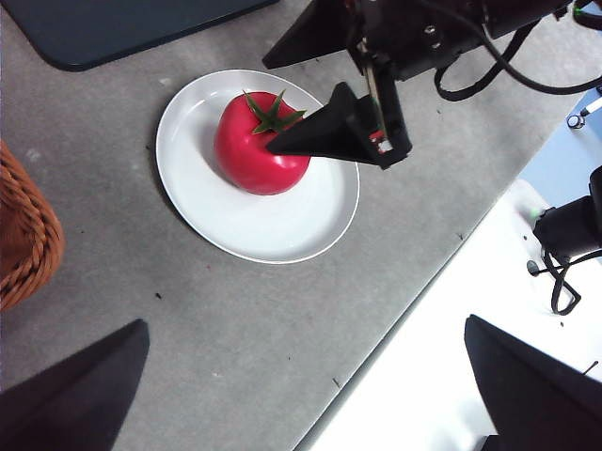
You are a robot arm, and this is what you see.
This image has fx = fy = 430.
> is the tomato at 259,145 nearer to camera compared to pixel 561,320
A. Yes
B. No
A.
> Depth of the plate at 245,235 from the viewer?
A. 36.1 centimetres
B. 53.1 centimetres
A.
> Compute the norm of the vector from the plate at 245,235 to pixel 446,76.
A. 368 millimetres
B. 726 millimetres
A.
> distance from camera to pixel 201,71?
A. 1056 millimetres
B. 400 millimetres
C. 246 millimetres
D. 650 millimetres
B.
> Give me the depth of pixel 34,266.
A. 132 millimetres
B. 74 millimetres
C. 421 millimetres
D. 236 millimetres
D.
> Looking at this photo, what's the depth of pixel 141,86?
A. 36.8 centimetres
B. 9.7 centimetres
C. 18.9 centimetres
A.
